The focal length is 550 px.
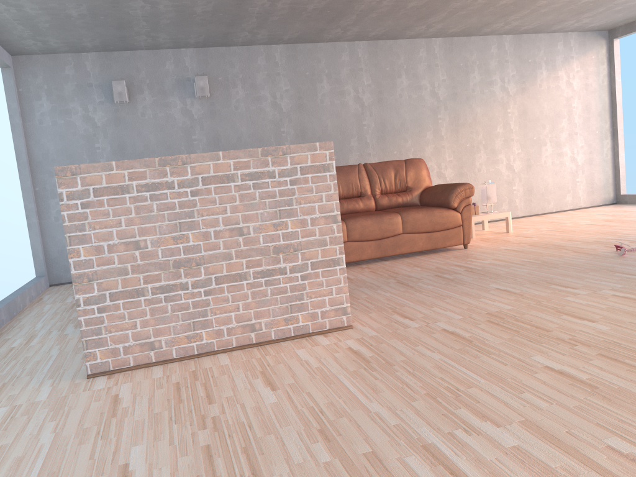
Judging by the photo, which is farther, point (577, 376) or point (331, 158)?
point (331, 158)

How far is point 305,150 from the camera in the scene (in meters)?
2.98

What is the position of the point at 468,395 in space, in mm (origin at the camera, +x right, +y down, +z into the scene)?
(565, 590, 2065)

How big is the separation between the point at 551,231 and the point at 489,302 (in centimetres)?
308

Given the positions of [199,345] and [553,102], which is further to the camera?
[553,102]

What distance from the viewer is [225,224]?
2.89 metres

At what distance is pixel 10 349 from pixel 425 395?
2.74 metres

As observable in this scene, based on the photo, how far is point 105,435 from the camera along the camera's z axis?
206cm

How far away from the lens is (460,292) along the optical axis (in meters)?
3.71

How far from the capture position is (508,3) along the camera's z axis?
5845mm

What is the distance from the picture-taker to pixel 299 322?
3.04m

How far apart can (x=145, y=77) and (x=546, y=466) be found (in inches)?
229

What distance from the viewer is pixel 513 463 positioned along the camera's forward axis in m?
1.58

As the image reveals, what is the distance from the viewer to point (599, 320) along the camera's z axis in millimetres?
2780

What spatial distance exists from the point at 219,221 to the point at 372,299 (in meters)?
1.37

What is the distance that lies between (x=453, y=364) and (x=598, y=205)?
21.8 feet

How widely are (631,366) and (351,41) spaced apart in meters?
5.51

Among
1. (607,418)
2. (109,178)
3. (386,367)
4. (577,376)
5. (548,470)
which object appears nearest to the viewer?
(548,470)

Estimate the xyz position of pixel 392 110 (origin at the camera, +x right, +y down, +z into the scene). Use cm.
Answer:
(95, -163, 700)

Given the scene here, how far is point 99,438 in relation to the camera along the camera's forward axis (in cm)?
204

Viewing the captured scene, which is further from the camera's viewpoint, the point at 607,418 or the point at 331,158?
the point at 331,158

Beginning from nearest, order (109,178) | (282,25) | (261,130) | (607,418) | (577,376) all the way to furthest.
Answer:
1. (607,418)
2. (577,376)
3. (109,178)
4. (282,25)
5. (261,130)

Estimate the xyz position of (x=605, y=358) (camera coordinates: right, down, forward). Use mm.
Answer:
(1194, 496, 2285)
